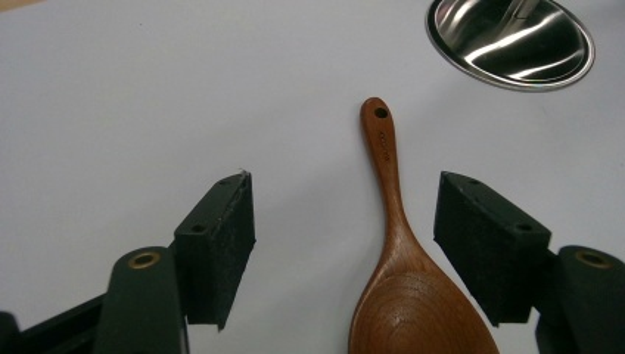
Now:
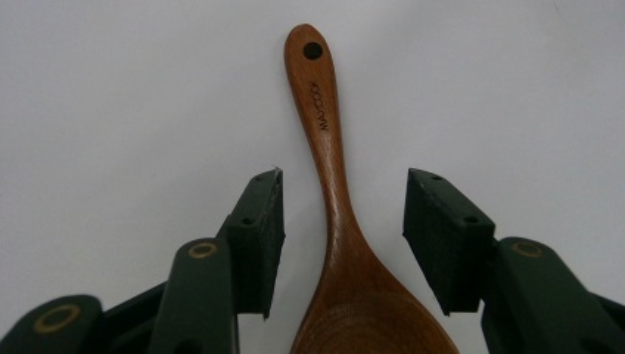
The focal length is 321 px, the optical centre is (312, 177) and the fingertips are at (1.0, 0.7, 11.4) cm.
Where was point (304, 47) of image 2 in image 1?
[375, 110]
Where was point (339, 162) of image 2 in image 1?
[397, 184]
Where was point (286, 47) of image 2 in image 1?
[363, 109]
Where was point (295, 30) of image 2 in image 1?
[369, 100]
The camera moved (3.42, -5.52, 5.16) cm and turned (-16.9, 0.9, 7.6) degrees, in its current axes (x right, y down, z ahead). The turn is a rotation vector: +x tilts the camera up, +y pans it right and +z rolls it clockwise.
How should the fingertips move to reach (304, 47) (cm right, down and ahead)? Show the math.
In image 1: (375, 110)
Lens distortion: small
With the camera's turn undone = (375, 110) rotated by (16.9, -0.9, -7.6) degrees = (360, -7)
Shift in x = 360 - 304 = 56 px
Pixels from centre = 360 - 312 = 48 px
Depth = (focal length * move right - pixels from centre * move ahead) / shift = (321 * 3.42 - 48 * 5.16) / 56 = (1097.82 - 247.68) / 56 = 850.14 / 56 = 15.2 cm
Right of the camera = (x - centre x) * depth / focal length = (304 - 312) * 15.2 / 321 = -0.4 cm
Down from the camera = (y - centre y) * depth / focal length = (47 - 177) * 15.2 / 321 = -6.2 cm
From the fingertips = (right, down, depth) - fingertips = (-0.4, -6.2, 15.2) - (1.0, 0.7, 11.4) = (-1.4, -6.9, 3.8) cm
Would the fingertips close on that exact spot? no
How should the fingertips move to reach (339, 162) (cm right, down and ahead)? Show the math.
In image 1: (397, 184)
Lens distortion: small
With the camera's turn undone = (397, 184) rotated by (16.9, -0.9, -7.6) degrees = (389, 76)
Shift in y = 76 - 162 = -86 px
Pixels from centre = 76 - 177 = -101 px
Depth = (focal length * move down - pixels from centre * move ahead) / shift = (321 * (-5.52) - (-101) * 5.16) / (-86) = (-1771.92 - (-521.16)) / (-86) = -1250.76 / (-86) = 14.5 cm
Right of the camera = (x - centre x) * depth / focal length = (339 - 312) * 14.5 / 321 = 1.2 cm
Down from the camera = (y - centre y) * depth / focal length = (162 - 177) * 14.5 / 321 = -0.7 cm
From the fingertips = (right, down, depth) - fingertips = (1.2, -0.7, 14.5) - (1.0, 0.7, 11.4) = (0.2, -1.4, 3.1) cm
Would the fingertips close on that exact spot? no
